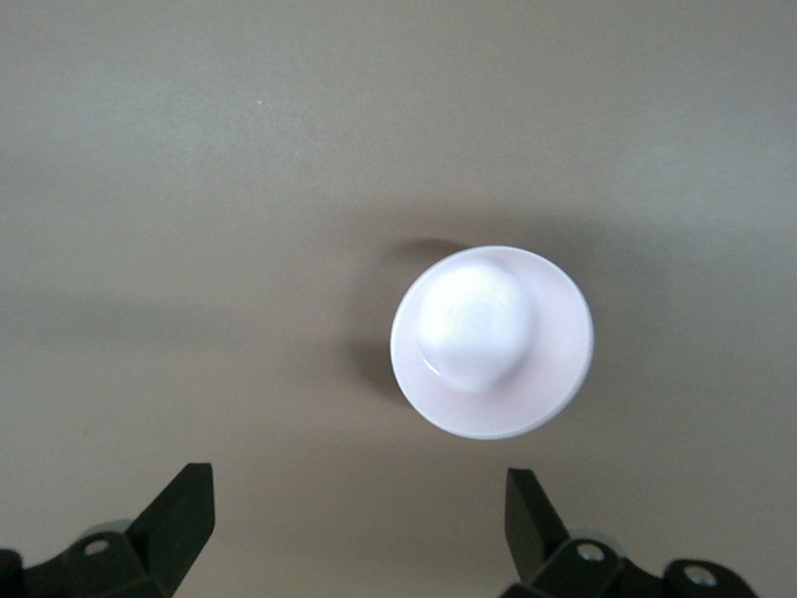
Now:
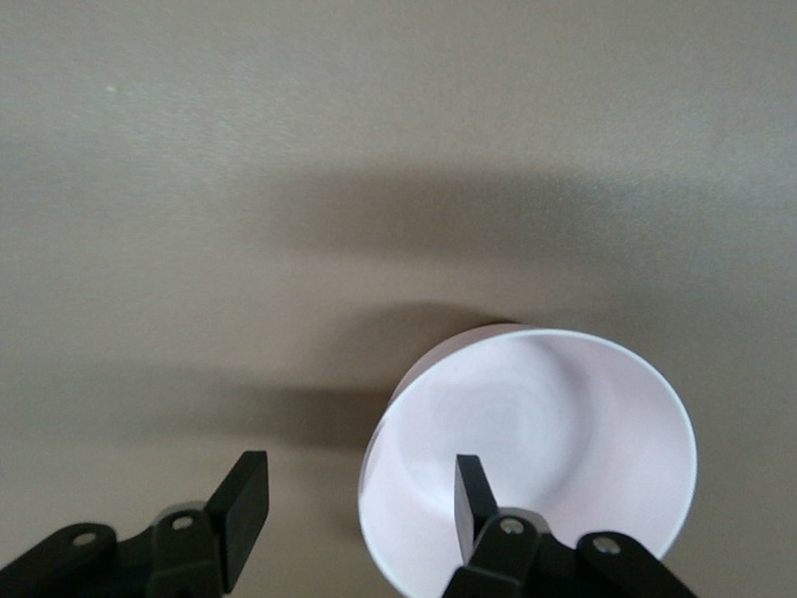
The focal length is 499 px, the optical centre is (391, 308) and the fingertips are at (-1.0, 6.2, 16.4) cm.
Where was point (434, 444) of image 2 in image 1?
[438, 334]
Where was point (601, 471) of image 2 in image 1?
[543, 352]
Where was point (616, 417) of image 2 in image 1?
[552, 317]
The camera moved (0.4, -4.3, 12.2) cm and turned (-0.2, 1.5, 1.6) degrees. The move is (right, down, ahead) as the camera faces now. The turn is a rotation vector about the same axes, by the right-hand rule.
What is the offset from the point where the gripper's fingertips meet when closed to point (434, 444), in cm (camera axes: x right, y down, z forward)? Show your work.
In image 1: (438, 334)
Lens distortion: small
Without the rotation = (438, 334) rotated by (0.2, -1.5, -1.6) degrees = (426, 331)
Shift in y = 331 - 444 = -113 px
Pixels from centre = 331 - 308 = 23 px
Depth = (focal length * move down - pixels from centre * move ahead) / shift = (499 * (-4.3) - 23 * 12.2) / (-113) = (-2145.7 - 280.6) / (-113) = -2426.3 / (-113) = 21.5 cm
Right of the camera = (x - centre x) * depth / focal length = (434 - 391) * 21.5 / 499 = 1.9 cm
Down from the camera = (y - centre y) * depth / focal length = (444 - 308) * 21.5 / 499 = 5.9 cm
Offset = (right, down, depth) - fingertips = (1.9, 5.9, 21.5) - (-1.0, 6.2, 16.4) = (2.9, -0.3, 5.1) cm
Is that point where the fingertips would close? no
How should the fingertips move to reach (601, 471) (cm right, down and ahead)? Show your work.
In image 1: (543, 352)
Lens distortion: small
Without the rotation = (543, 352) rotated by (0.2, -1.5, -1.6) degrees = (530, 346)
Shift in y = 346 - 471 = -125 px
Pixels from centre = 346 - 308 = 38 px
Depth = (focal length * move down - pixels from centre * move ahead) / shift = (499 * (-4.3) - 38 * 12.2) / (-125) = (-2145.7 - 463.6) / (-125) = -2609.3 / (-125) = 20.9 cm
Right of the camera = (x - centre x) * depth / focal length = (601 - 391) * 20.9 / 499 = 8.8 cm
Down from the camera = (y - centre y) * depth / focal length = (471 - 308) * 20.9 / 499 = 6.8 cm
Offset = (right, down, depth) - fingertips = (8.8, 6.8, 20.9) - (-1.0, 6.2, 16.4) = (9.8, 0.6, 4.5) cm
Is that point where the fingertips would close? no
